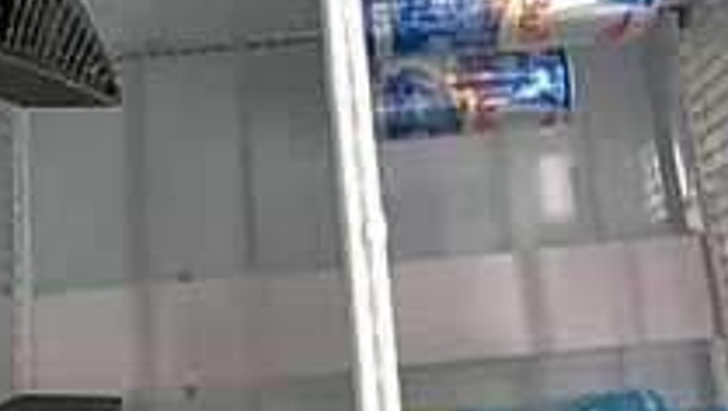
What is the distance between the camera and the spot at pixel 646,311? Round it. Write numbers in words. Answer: twenty-three inches
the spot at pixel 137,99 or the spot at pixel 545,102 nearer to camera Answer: the spot at pixel 545,102
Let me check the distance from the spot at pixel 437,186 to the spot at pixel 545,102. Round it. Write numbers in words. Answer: seven inches
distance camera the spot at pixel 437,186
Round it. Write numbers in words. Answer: twenty-five inches
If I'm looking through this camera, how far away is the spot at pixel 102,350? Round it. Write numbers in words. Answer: twenty-four inches
